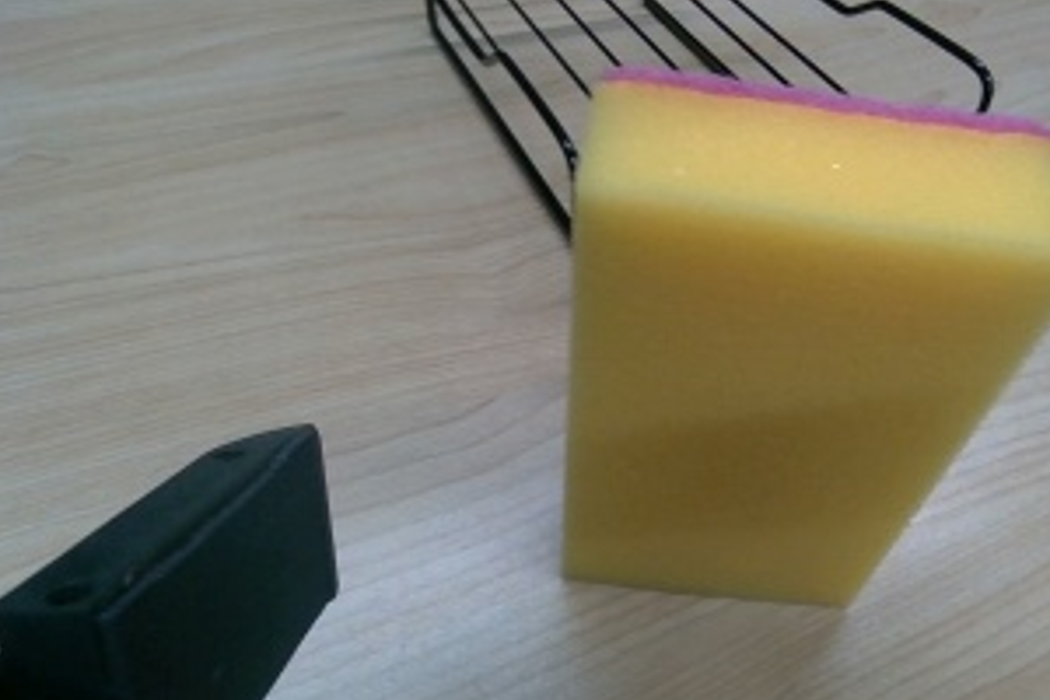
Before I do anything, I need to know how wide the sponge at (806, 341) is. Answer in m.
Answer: 0.066 meters, roughly.
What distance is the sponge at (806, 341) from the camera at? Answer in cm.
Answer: About 11.4 centimeters from the camera.
